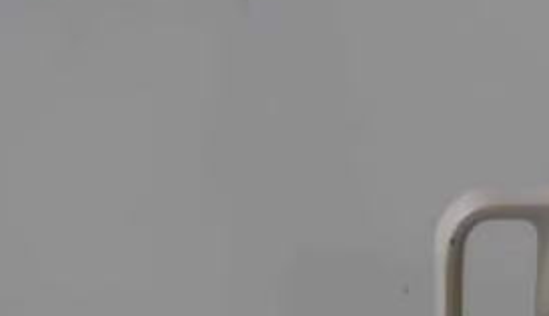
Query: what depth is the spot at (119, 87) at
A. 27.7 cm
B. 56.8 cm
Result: B.
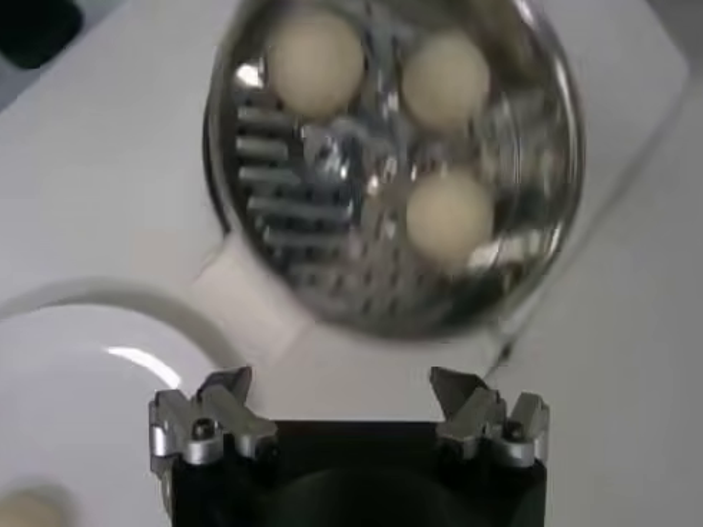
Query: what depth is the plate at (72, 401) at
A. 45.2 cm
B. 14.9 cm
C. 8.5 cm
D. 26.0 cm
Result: A.
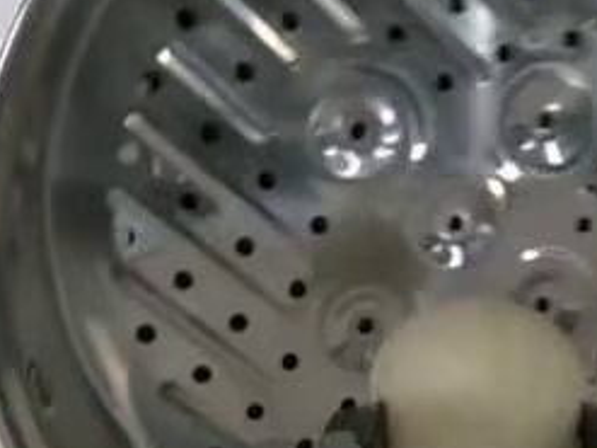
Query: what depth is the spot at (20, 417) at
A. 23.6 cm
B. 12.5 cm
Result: A.
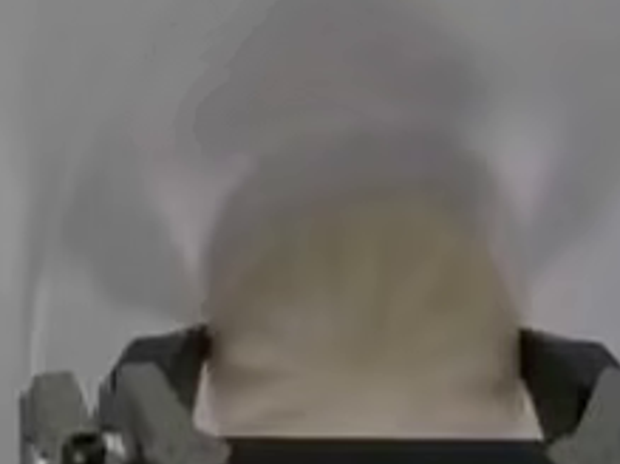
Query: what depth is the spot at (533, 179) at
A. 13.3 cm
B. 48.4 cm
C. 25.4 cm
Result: C.
